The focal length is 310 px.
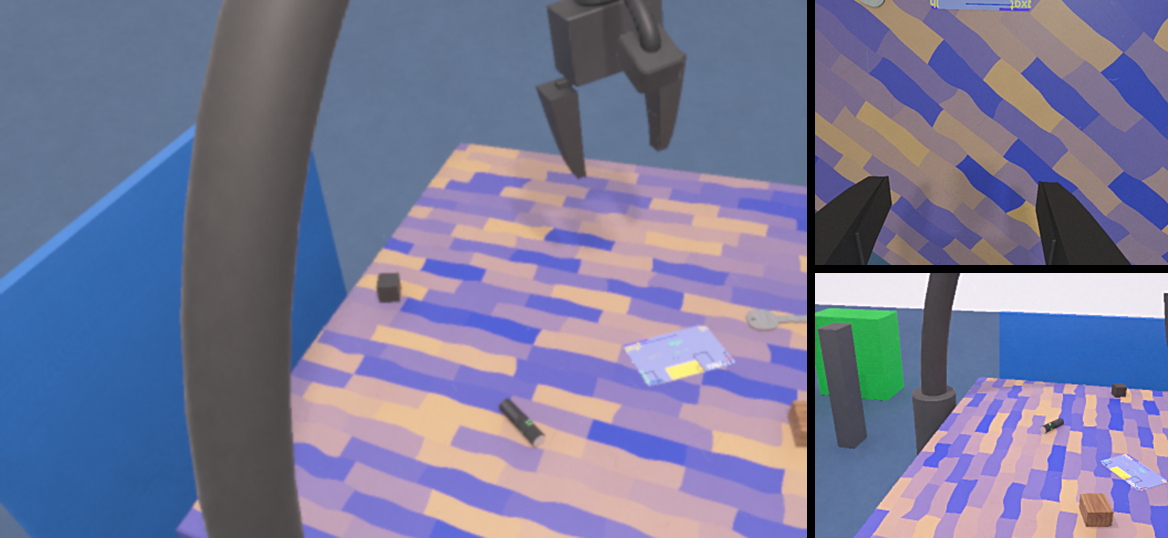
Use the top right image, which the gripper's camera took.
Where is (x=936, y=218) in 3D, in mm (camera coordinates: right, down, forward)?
(-62, 95, 349)

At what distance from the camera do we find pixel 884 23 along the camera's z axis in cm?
28.1

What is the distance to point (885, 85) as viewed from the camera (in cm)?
30.2

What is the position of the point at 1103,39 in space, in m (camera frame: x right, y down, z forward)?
(0.094, -0.077, 0.265)

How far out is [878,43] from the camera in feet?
0.944

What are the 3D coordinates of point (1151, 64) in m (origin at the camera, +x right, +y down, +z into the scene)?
(0.134, -0.057, 0.268)

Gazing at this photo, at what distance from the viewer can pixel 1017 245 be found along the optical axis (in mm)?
348

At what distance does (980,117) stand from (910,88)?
0.073m

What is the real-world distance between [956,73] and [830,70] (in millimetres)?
125

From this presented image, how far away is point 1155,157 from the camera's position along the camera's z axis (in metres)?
0.295

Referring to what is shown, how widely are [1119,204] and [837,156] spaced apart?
0.299m

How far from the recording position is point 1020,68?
28.1cm

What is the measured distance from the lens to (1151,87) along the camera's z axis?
0.899ft

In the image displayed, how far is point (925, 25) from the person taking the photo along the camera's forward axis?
27.7 centimetres

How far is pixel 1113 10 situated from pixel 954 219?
256 mm

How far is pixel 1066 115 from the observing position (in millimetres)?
291
